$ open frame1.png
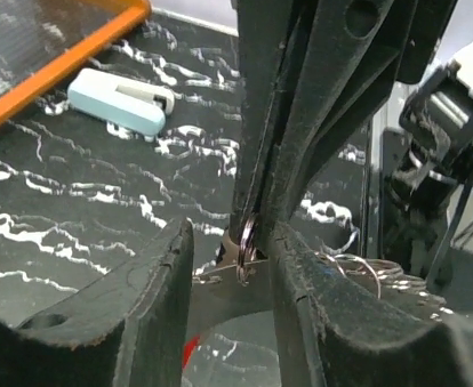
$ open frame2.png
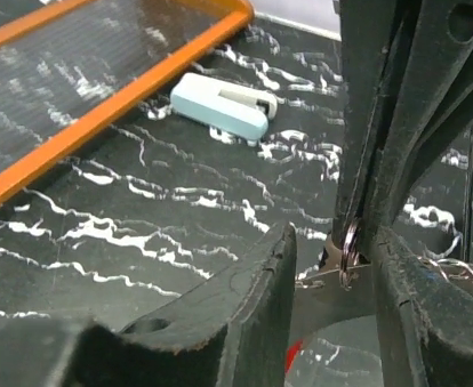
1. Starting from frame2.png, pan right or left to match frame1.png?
Right.
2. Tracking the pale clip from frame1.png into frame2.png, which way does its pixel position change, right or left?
Right.
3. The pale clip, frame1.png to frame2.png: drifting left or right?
Right.
